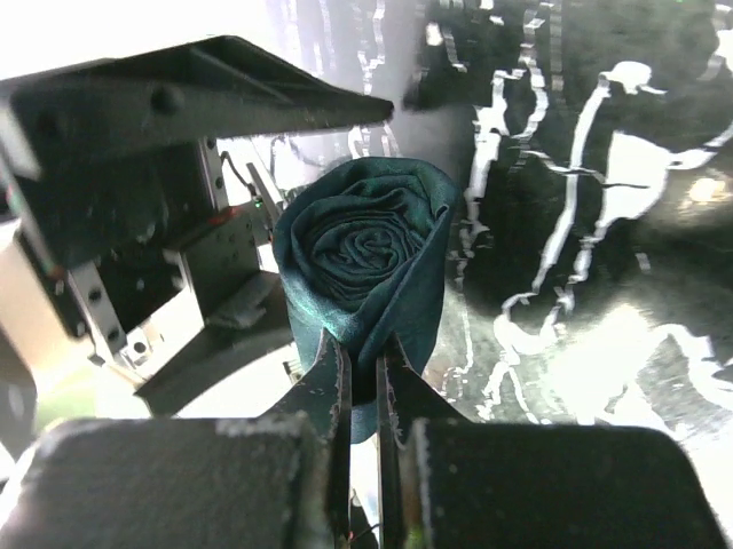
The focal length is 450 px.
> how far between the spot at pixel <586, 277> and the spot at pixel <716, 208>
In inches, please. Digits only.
1.5
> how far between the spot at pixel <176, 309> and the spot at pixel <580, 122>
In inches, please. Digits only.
7.1
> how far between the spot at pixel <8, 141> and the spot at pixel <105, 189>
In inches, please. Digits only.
1.3
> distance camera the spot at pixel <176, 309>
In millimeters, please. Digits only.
208
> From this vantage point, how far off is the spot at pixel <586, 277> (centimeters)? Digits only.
11.3
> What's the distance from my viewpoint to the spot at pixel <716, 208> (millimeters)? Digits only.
78
